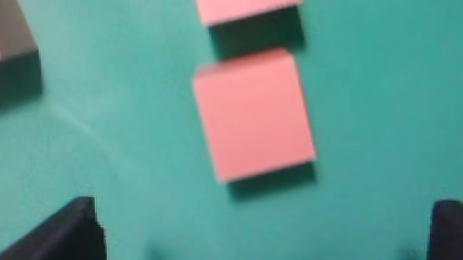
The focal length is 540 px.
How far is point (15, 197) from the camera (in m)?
0.18
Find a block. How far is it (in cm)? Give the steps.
Location: (249, 97)
Edge pixels: (204, 127), (305, 102)
Size in the image = √((305 - 204)² + (127 - 102)²) = 104 px
True size ≈ 3.0 cm
Distance = focal length · true size / size in the image = 540 · 3.0 / 104 = 15.6 cm
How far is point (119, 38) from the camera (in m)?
0.18
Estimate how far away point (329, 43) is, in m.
0.18
